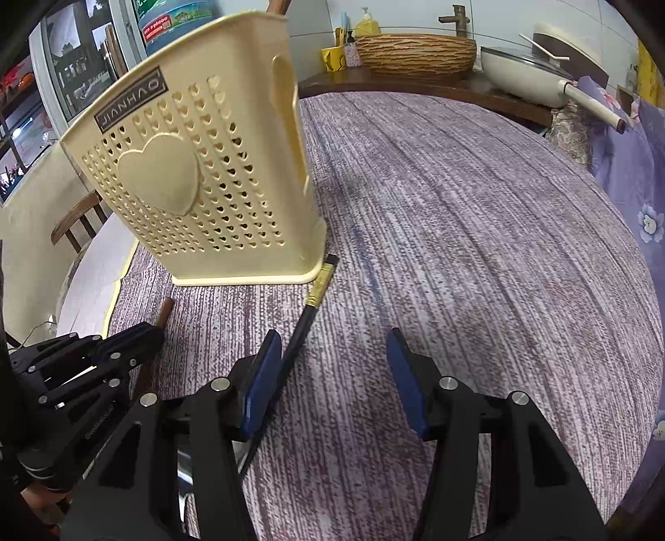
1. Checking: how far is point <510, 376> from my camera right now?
0.106 m
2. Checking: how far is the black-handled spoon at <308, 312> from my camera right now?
0.148 m
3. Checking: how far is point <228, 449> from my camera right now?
0.052 m
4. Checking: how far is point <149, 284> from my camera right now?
0.194 m
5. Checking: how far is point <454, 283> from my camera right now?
0.150 m
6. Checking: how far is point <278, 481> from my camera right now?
0.093 m
